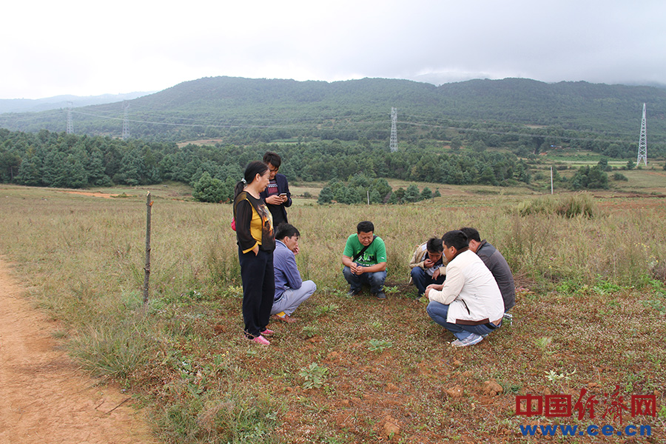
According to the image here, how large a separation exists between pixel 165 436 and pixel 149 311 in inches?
85.1

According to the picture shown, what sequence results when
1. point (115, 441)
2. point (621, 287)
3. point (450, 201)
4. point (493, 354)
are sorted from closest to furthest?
point (115, 441) → point (493, 354) → point (621, 287) → point (450, 201)

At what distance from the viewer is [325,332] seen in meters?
4.60

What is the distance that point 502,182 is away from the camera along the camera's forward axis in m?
63.8

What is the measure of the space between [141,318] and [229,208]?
19.7m

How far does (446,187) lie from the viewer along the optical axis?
5903cm

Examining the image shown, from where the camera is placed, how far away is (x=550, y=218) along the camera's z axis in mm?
9766

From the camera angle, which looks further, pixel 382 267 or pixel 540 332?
pixel 382 267

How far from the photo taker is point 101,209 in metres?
19.4

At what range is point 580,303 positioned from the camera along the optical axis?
512cm

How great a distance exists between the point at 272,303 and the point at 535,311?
125 inches

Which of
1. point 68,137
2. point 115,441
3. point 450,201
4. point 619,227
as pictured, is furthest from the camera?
point 68,137

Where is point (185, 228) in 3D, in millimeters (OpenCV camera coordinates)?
(-4513, 192, 12367)

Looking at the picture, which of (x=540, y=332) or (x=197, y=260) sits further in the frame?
(x=197, y=260)

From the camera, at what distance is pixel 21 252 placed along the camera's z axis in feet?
27.4

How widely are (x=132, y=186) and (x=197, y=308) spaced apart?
64950 millimetres

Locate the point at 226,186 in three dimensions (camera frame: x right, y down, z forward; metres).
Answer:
(-13.89, -4.56, 52.53)

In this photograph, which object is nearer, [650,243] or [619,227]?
[650,243]

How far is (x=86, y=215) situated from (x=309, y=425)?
1429cm

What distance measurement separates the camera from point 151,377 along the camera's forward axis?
351 cm

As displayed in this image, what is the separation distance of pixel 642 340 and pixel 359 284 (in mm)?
3318

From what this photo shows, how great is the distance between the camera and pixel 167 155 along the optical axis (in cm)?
6769

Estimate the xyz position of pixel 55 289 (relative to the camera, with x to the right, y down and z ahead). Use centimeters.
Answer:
(-397, 97, 580)
